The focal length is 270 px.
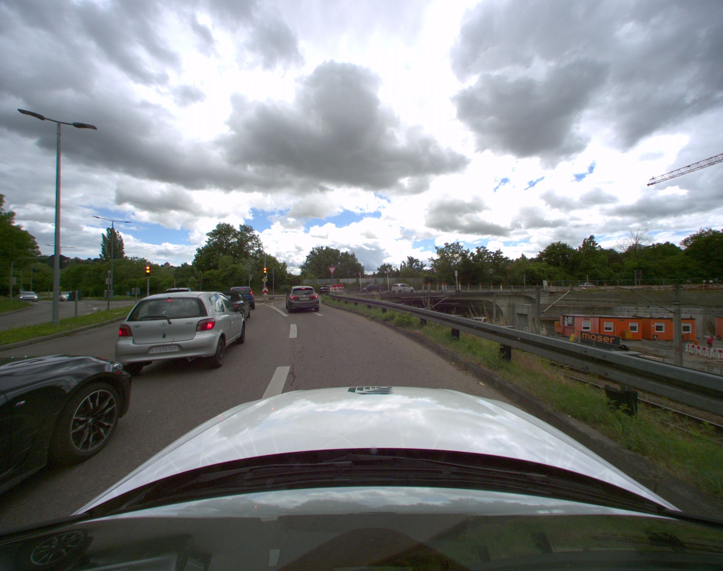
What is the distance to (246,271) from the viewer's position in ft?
147

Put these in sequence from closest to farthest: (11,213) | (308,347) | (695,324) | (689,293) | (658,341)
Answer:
(308,347) < (11,213) < (658,341) < (695,324) < (689,293)

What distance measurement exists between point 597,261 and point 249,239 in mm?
79731

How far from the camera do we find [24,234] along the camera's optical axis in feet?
71.2

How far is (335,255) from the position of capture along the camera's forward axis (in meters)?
74.5

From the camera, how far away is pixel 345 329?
9546 millimetres

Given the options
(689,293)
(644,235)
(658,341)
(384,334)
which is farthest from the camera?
(644,235)

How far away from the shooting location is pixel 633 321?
3339cm

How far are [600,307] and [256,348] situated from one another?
1922 inches

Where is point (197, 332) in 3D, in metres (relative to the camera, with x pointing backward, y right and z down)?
(-4.96, -3.10, 0.87)

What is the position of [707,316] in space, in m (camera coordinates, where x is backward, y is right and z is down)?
(-39.04, 49.16, 4.68)

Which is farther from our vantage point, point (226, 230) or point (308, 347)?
point (226, 230)

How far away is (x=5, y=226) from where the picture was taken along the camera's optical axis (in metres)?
20.5

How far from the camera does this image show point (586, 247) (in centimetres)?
6448

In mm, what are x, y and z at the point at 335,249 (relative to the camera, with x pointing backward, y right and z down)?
(-78998, -9045, -9875)

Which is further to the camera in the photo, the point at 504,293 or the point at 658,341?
the point at 504,293

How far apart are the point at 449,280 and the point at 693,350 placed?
1399 inches

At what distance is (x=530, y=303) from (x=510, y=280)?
51.7ft

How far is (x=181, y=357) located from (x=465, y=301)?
1888 inches

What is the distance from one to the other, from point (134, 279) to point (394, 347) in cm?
7423

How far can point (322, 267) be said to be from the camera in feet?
232

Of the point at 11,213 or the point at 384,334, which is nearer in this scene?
the point at 384,334

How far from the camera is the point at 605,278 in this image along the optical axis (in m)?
57.3
